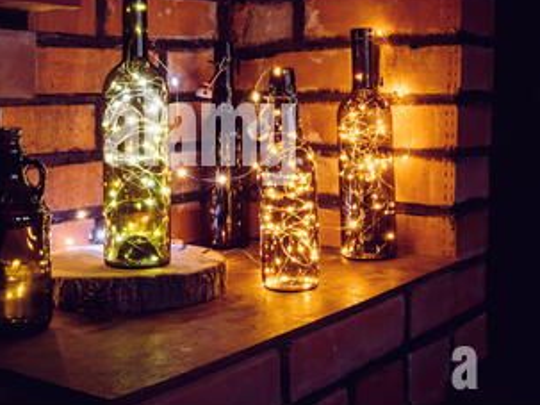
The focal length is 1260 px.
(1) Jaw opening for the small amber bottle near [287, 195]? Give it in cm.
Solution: I'd estimate 6.1 cm.
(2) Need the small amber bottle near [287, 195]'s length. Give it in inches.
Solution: Best guess, 9.6 in.
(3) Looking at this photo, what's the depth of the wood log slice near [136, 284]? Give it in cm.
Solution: I'd say 124.6 cm.
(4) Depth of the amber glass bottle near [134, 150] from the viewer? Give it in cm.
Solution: Somewhere near 134.2 cm.
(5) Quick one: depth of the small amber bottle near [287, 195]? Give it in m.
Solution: Depth: 1.381 m.
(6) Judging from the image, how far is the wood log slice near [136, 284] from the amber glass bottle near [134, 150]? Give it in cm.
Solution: Straight line: 16.4 cm.
